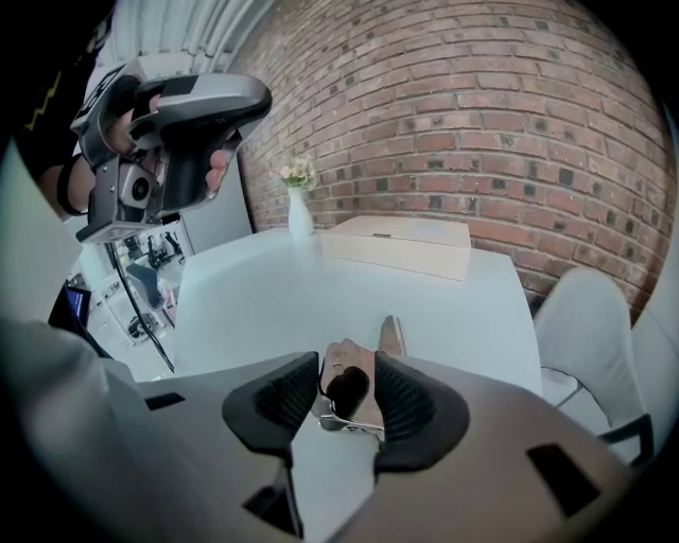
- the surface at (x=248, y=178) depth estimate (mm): 1136
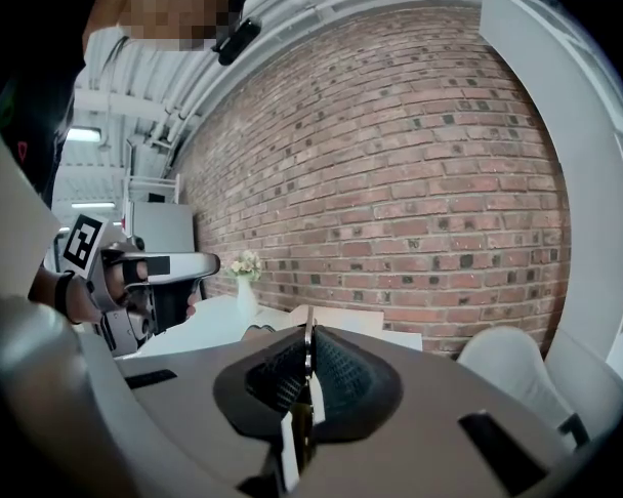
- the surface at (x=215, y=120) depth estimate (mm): 1106
